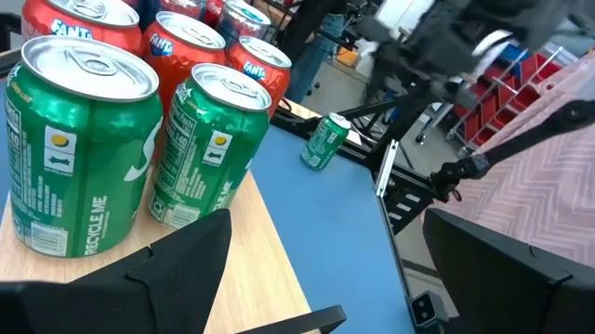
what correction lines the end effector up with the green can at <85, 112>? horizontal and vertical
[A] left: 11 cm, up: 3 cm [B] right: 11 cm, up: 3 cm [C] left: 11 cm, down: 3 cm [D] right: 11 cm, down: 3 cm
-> A
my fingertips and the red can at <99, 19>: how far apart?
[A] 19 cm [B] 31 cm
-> A
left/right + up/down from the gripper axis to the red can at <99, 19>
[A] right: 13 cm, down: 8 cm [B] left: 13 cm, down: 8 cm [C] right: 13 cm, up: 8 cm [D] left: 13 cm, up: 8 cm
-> D
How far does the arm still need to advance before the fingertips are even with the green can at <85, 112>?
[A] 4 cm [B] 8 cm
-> A
